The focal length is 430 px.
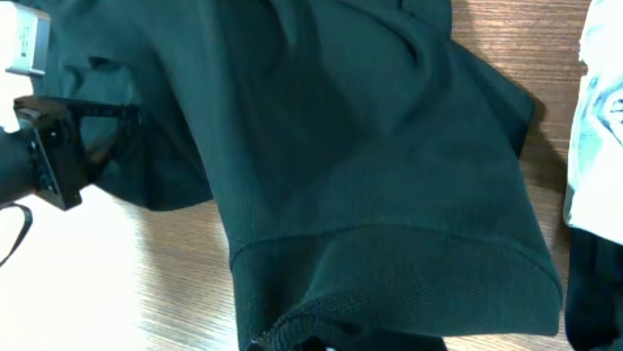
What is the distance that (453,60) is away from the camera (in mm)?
280

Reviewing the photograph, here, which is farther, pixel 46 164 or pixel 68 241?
pixel 68 241

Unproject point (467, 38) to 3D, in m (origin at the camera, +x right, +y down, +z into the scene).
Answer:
(0.101, -0.088, 0.282)

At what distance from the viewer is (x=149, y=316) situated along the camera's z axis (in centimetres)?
34.8

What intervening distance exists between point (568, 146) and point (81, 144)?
0.309 metres

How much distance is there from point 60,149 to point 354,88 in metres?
0.200

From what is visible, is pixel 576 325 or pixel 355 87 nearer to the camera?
pixel 576 325

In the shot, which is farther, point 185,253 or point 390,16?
point 185,253

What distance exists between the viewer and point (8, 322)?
40.8cm

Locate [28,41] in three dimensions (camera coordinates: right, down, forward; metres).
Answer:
(-0.175, -0.083, 0.256)

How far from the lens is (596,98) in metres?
0.212

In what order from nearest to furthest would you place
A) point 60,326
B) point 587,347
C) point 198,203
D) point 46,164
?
point 587,347 < point 46,164 < point 198,203 < point 60,326

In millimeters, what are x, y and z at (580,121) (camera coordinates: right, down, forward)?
(137, -27, 222)

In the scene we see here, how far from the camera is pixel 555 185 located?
25.6 cm

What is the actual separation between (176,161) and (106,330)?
16.6 centimetres

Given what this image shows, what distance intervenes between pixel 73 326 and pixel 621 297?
1.372 ft

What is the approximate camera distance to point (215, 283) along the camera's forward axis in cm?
33.0

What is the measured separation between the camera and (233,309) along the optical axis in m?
0.322

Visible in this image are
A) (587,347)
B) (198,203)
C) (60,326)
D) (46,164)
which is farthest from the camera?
(60,326)

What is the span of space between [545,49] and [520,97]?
3.3cm

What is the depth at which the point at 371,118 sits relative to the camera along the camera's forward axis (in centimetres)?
29.4

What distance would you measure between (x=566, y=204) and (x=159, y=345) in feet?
1.027

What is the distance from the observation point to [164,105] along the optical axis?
0.353 meters
